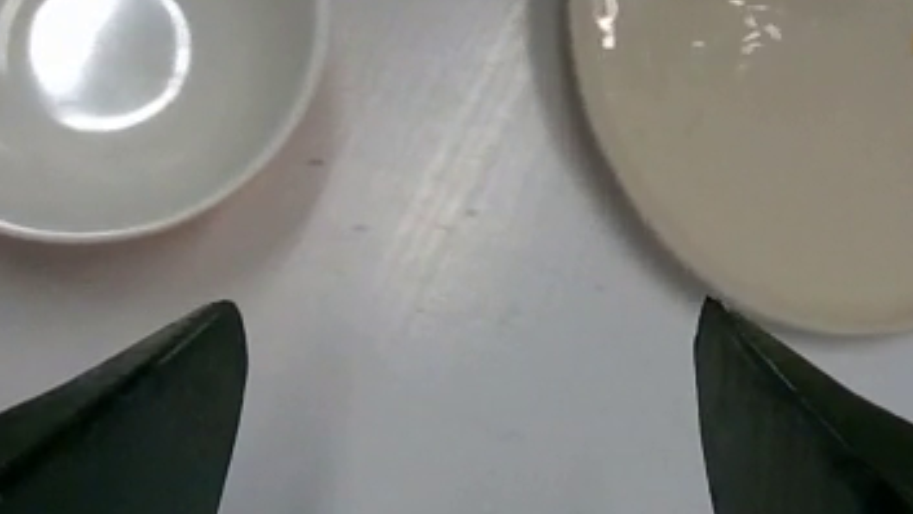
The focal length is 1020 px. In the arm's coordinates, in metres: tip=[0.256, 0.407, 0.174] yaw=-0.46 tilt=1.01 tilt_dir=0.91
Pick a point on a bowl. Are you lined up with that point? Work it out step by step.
Bowl: pixel (68, 6)
Spot straight below the gripper: (322, 320)
Gap right in the image: about -0.073 m
Gap up in the image: about 0.087 m
Image right, in the arm's axes = (cos(yaw), sin(yaw)) = (cos(-0.46), sin(-0.46)) = (0.896, -0.444)
Image up, in the arm's axes = (-sin(yaw), cos(yaw)) = (0.444, 0.896)
Move = gap right * image right + gap up * image up = -0.073 * (0.896, -0.444) + 0.087 * (0.444, 0.896) = (-0.027, 0.110) m
Target = tip + move = (0.256, 0.407) + (-0.027, 0.110) = (0.229, 0.517) m
Length of the move = sqrt((-0.027)^2 + 0.110^2) = 0.113 m
Lined up (within 0.02 m)? 0.113 >= 0.02, so no
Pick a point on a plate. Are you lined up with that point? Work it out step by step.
Plate: pixel (834, 55)
Spot straight below the gripper: (322, 320)
Gap right in the image: about 0.178 m
Gap up in the image: about 0.094 m
Image right, in the arm's axes = (cos(yaw), sin(yaw)) = (cos(-0.46), sin(-0.46)) = (0.896, -0.444)
Image up, in the arm's axes = (-sin(yaw), cos(yaw)) = (0.444, 0.896)
Move = gap right * image right + gap up * image up = 0.178 * (0.896, -0.444) + 0.094 * (0.444, 0.896) = (0.201, 0.005) m
Target = tip + move = (0.256, 0.407) + (0.201, 0.005) = (0.457, 0.412) m
Length of the move = sqrt(0.201^2 + 0.005^2) = 0.201 m
Lined up (within 0.02 m)? 0.201 >= 0.02, so no
